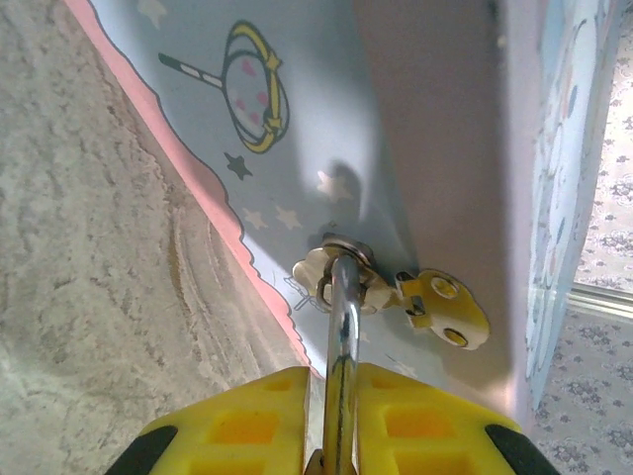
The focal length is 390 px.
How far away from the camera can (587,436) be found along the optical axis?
0.62 metres

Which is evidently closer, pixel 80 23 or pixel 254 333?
pixel 80 23

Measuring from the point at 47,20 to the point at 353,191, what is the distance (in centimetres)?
6.2

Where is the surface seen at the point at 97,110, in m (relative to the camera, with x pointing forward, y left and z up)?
(0.076, 0.044, 0.025)

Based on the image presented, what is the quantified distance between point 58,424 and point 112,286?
30 millimetres

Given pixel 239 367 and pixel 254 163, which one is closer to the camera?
pixel 254 163

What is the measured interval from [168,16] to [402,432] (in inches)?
3.18

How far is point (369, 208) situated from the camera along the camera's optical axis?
0.201ft

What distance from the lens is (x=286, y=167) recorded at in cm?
6.6

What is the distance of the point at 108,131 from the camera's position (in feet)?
0.26

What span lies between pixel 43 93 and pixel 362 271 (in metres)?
0.07

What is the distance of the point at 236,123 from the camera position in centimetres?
6.5

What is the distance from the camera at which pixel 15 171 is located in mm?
67

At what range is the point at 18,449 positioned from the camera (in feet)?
0.25

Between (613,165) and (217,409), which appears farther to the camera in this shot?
(613,165)

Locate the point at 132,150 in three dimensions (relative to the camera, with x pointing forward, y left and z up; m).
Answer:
(0.083, 0.041, 0.019)

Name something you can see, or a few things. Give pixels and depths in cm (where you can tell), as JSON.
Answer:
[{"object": "mirror-glossy chrome shackle", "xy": [342, 317]}, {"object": "pastel printed tin", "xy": [298, 119], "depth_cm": 5.6}, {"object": "marbled tabletop", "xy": [89, 278], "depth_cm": 8.0}]

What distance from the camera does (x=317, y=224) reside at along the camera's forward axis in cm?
7.3
